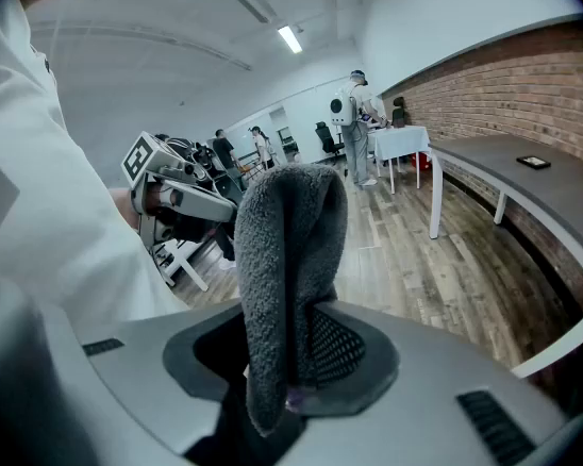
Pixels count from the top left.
### The surface at (235, 314) is less than 10 cm from camera, true?
1. No
2. Yes
2.

### What's the z-distance of the surface at (171, 183) from the camera?
1. 7 cm
2. 17 cm
3. 27 cm
4. 11 cm
2.

### Need to know the nearer one: the surface at (278, 187) or the surface at (192, 289).
1. the surface at (278, 187)
2. the surface at (192, 289)
1.

### If you measured from the camera, how much farther would the surface at (344, 290) be than the surface at (317, 201)?
1. 205 cm
2. 106 cm
2.

### Estimate the distance between the camera and the surface at (423, 270).
1. 100 cm
2. 143 cm
3. 70 cm
1.

### Between the surface at (192, 289) and the surface at (235, 314), what's the distance?
1. 68 cm
2. 117 cm
3. 201 cm
3.

